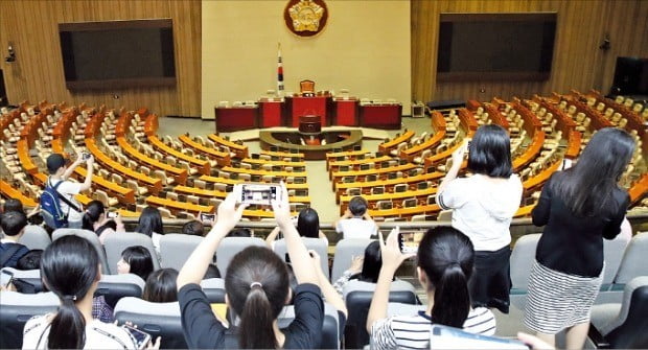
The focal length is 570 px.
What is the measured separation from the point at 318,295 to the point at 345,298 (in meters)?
0.90

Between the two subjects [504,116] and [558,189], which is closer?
[558,189]

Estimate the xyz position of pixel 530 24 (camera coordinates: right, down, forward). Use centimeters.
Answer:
(688, -501, 1905)

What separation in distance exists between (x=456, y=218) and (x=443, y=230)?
89 cm

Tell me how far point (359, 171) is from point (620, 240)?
876 centimetres

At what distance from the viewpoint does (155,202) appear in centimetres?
1032

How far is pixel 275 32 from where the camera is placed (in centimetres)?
1905

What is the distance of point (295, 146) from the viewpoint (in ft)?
51.5

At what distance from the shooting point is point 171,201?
10.4m

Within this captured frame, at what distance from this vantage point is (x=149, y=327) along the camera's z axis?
2.64 metres

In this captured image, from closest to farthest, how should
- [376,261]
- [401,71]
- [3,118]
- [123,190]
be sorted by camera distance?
[376,261]
[123,190]
[3,118]
[401,71]

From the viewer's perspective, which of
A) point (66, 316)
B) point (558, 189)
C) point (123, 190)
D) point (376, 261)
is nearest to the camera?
point (66, 316)

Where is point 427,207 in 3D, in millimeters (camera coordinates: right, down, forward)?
(1855, 578, 10203)

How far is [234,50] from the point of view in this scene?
1922 centimetres

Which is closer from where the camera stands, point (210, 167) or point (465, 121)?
point (210, 167)

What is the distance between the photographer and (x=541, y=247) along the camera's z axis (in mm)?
2672

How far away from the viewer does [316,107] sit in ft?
58.7

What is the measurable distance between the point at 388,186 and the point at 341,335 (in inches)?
353

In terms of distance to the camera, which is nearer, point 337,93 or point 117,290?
point 117,290

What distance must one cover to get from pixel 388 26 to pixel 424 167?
764cm

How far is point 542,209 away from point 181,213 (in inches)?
320

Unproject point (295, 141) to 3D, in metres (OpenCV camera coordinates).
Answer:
(-0.84, -0.98, 16.77)

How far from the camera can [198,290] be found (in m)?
2.05
